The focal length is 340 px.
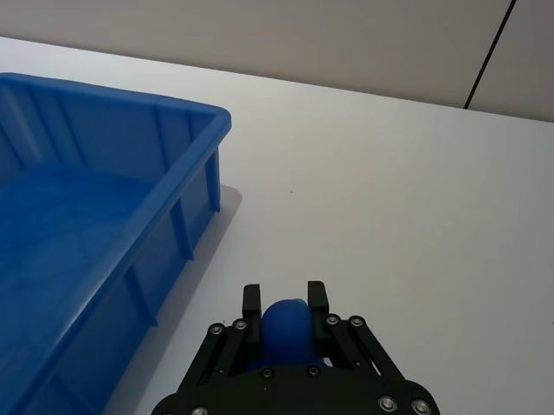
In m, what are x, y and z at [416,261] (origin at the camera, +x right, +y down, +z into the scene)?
(0.097, 0.038, 0.238)

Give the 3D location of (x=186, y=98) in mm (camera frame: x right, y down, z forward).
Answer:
(-102, -123, 385)

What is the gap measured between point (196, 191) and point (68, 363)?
0.370 ft

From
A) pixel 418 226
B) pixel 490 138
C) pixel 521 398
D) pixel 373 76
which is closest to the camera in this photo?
pixel 521 398

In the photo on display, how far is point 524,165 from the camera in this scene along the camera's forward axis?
0.328 metres

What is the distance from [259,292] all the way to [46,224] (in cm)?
16.8

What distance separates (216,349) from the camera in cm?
13.6

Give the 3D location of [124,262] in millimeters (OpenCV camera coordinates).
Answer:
(-61, 22, 136)

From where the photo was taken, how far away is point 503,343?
0.197 meters

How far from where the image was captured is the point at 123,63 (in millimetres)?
444

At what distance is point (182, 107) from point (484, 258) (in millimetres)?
234

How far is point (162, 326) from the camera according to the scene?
0.189m

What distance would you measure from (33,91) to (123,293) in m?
0.180

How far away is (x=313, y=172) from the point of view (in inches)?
11.88

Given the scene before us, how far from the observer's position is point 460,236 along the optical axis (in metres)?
0.258

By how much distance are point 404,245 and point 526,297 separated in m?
0.081

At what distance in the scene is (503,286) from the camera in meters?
0.227

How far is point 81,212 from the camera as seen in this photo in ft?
0.795

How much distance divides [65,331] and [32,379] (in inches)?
0.59

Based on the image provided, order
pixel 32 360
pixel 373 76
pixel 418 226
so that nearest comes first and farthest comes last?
pixel 32 360 < pixel 418 226 < pixel 373 76

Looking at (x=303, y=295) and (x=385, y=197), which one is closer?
(x=303, y=295)

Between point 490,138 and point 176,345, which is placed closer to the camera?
point 176,345

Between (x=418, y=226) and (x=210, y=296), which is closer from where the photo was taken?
(x=210, y=296)
